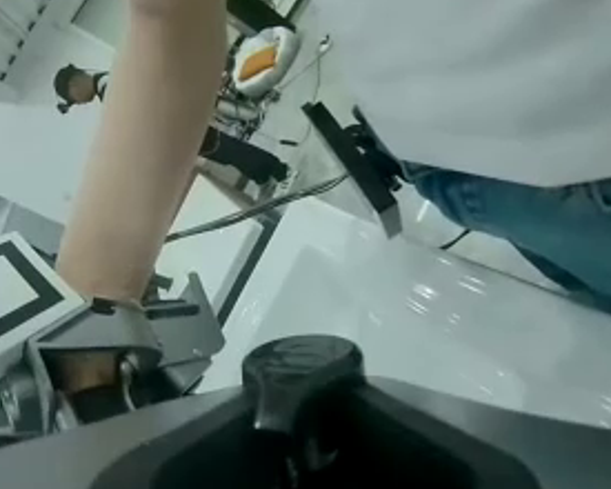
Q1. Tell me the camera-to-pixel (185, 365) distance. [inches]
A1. 6.9

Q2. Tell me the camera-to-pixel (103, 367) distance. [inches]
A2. 5.2

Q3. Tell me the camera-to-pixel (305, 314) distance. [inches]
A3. 19.5

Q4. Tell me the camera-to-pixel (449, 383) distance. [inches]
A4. 12.1

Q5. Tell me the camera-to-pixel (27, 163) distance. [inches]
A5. 129.0

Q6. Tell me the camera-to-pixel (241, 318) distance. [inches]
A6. 23.9

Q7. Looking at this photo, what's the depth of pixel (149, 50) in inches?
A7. 7.8

